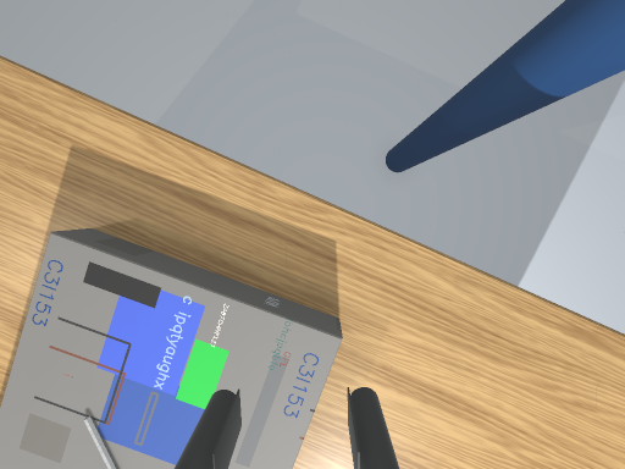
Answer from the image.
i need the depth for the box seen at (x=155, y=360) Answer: About 0.200 meters.
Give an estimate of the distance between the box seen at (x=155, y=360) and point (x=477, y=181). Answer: About 1.183 meters.
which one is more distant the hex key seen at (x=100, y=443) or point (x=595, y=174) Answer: Point (x=595, y=174).
